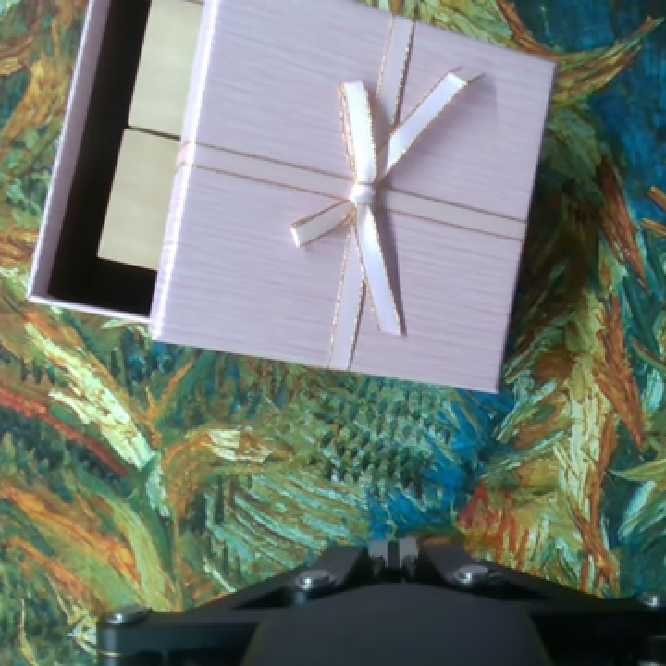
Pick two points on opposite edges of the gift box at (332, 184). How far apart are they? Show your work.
Actual size ≈ 20.4 cm
Opposite edges: (64, 136), (524, 219)
Apparent size = √((524 - 64)² + (219 - 136)²) = 467 px
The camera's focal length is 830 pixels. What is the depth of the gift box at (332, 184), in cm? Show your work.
Distance = focal length · actual size / apparent size = 830 · 20.4 / 467 = 36.3 cm
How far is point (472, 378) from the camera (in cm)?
36.9
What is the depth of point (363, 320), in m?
0.352
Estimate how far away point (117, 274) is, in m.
0.368
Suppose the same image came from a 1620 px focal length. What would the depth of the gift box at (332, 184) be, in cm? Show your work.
Distance = focal length · actual size / apparent size = 1620 · 20.4 / 467 = 70.8 cm
